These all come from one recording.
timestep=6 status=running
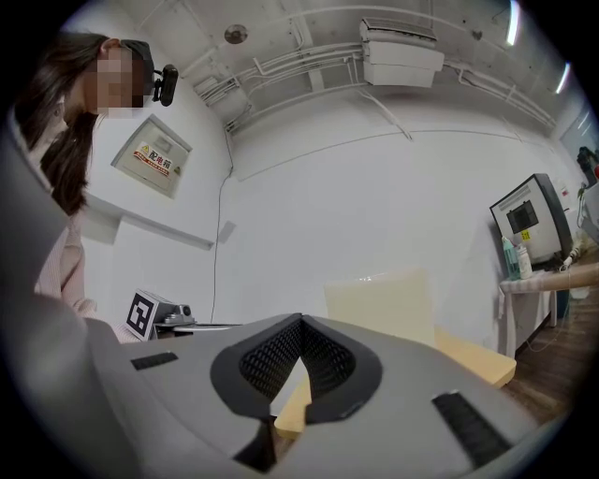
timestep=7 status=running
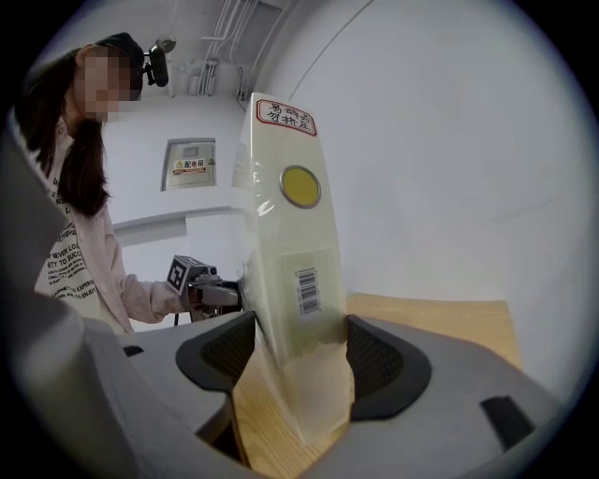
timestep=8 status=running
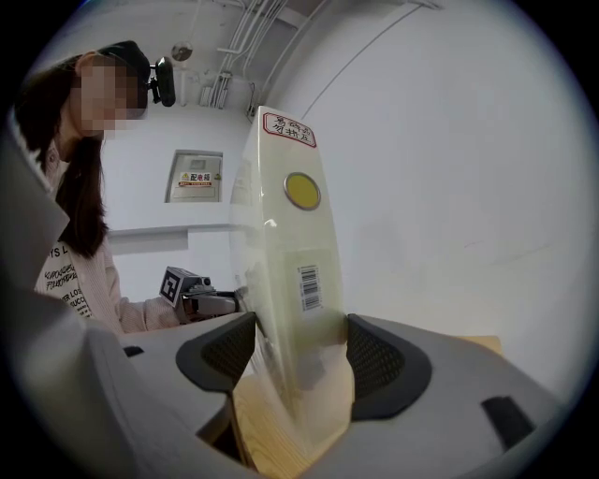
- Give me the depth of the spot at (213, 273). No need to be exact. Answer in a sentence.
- The range from the camera to the spot at (213, 273) is 911 mm.
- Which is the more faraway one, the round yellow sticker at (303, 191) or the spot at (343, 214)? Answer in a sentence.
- Comparing how far the round yellow sticker at (303, 191) and the spot at (343, 214) are from the camera, the farther is the spot at (343, 214).
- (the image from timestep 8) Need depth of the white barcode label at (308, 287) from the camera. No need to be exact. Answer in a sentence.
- The distance from the camera to the white barcode label at (308, 287) is 81 mm.
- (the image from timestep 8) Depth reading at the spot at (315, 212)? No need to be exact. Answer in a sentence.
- Seen from the camera, the spot at (315, 212) lies at a depth of 90 mm.
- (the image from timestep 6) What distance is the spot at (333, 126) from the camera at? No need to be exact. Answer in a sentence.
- Seen from the camera, the spot at (333, 126) lies at a depth of 1063 mm.
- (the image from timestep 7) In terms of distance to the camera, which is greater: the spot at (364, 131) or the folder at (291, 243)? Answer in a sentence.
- When the spot at (364, 131) and the folder at (291, 243) are compared by camera distance, the farther is the spot at (364, 131).
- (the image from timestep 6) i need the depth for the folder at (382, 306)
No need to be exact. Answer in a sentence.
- From where the picture was taken, the folder at (382, 306) is about 263 mm away.
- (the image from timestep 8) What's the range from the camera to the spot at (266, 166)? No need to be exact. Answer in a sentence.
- The spot at (266, 166) lies at roughly 79 mm from the camera.
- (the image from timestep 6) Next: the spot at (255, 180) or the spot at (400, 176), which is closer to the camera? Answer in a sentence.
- Of the spot at (255, 180) and the spot at (400, 176), the shallower in depth is the spot at (400, 176).
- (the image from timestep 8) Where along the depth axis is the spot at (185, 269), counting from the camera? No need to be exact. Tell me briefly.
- The depth of the spot at (185, 269) is 861 mm.
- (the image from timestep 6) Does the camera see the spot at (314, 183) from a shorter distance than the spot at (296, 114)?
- Yes.
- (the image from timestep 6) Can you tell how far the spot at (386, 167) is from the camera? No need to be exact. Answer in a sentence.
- Along the camera's viewing axis, the spot at (386, 167) is 847 mm out.
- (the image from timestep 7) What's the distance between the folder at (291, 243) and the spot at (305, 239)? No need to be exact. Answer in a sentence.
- The distance from the folder at (291, 243) to the spot at (305, 239) is 10 mm.
